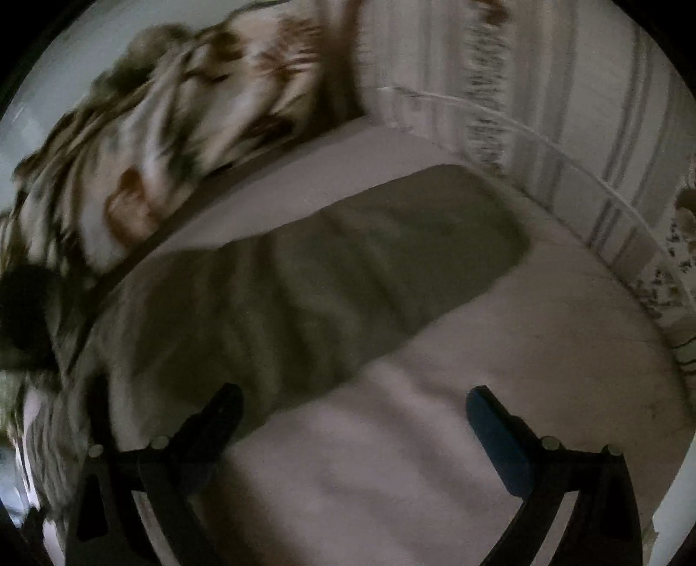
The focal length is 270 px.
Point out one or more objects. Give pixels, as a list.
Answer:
- leaf-print quilt (144, 130)

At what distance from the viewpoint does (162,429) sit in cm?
12.9

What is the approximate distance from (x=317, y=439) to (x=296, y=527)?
7.7 centimetres

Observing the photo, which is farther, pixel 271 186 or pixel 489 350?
pixel 271 186

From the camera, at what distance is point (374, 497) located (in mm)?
154

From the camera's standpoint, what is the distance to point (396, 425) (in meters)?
0.176

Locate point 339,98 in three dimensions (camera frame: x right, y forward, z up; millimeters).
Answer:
(-22, 360, 357)

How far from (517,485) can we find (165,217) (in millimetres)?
435

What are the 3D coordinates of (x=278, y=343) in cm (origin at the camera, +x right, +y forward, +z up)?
(-5.4, 18.8, -2.7)

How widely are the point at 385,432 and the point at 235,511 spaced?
5.71 inches

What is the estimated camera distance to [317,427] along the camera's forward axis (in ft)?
0.605

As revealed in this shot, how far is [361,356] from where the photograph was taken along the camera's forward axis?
19.4cm

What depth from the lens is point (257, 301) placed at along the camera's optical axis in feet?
0.669

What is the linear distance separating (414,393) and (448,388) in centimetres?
2.6

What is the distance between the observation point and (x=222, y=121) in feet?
0.888

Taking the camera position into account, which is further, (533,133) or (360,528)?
(533,133)

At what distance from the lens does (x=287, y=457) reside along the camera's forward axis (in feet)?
0.578

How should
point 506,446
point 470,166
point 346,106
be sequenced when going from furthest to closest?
point 346,106 → point 470,166 → point 506,446
